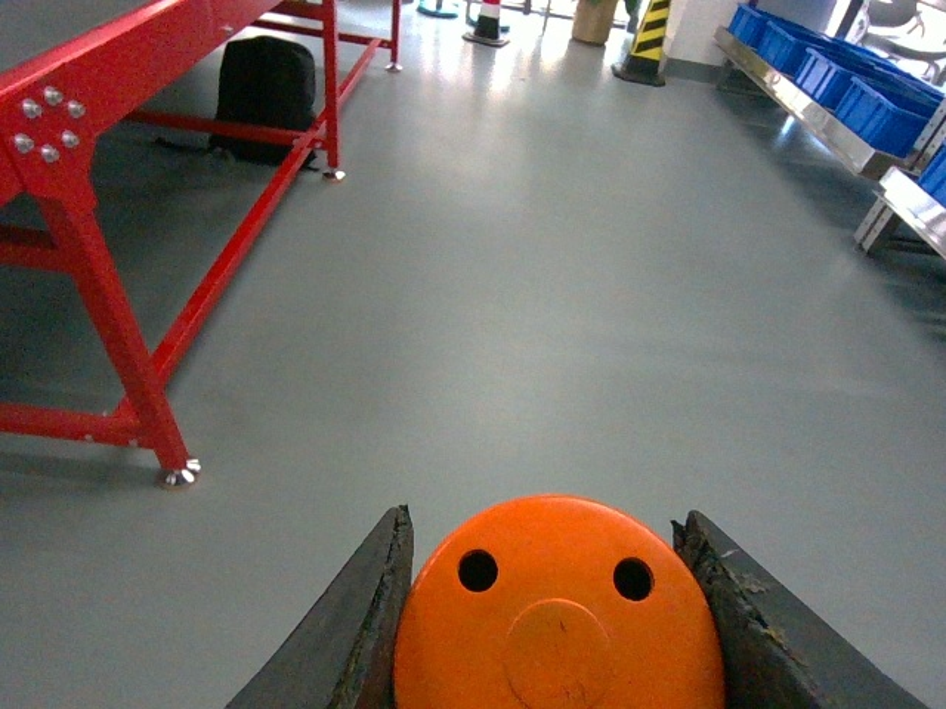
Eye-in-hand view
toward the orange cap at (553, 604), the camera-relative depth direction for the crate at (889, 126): closer
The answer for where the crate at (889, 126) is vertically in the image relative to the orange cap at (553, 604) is up.
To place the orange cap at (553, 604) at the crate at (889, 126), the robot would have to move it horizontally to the right in the image.
